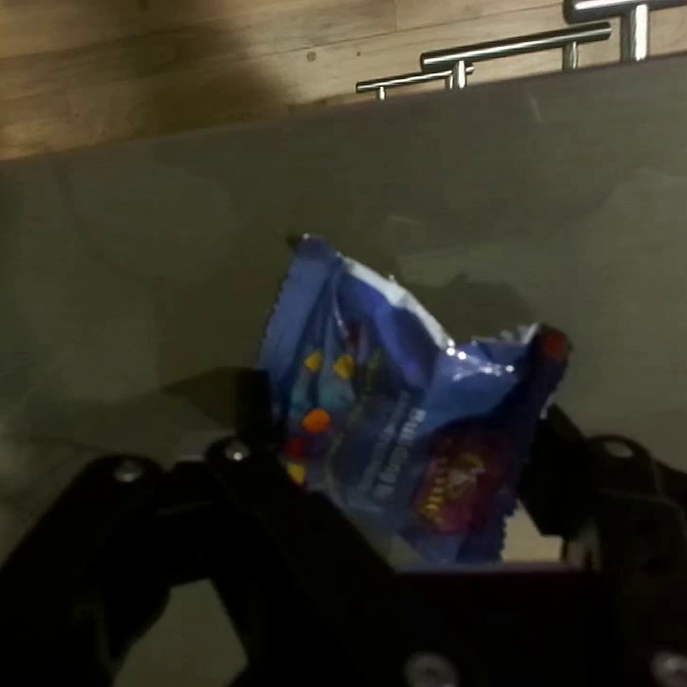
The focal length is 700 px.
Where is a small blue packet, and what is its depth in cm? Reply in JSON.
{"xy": [407, 408], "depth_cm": 13.3}
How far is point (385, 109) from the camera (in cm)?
14.6
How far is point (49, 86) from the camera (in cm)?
98.5
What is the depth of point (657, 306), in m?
0.16
